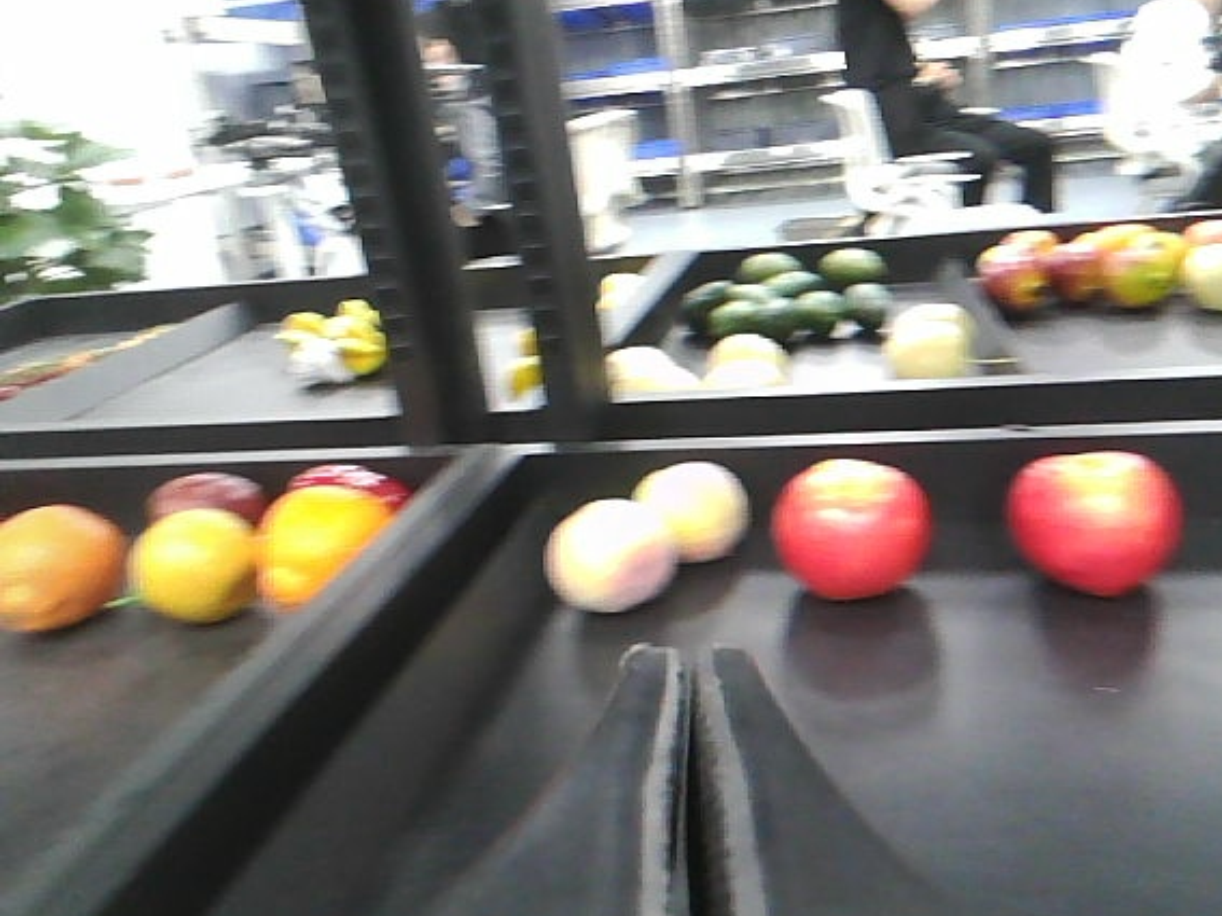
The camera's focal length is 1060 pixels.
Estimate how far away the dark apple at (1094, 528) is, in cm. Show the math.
Actual span: about 9.1 cm
Endpoints: (1094, 451), (1094, 593)
Apparent span = 593 - 451 = 142 px
Distance from the camera = focal length * actual span / apparent span = 1060 * 9.1 / 142 = 67.9 cm
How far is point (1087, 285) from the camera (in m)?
1.311
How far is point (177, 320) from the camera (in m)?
1.788
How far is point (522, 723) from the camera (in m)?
0.617
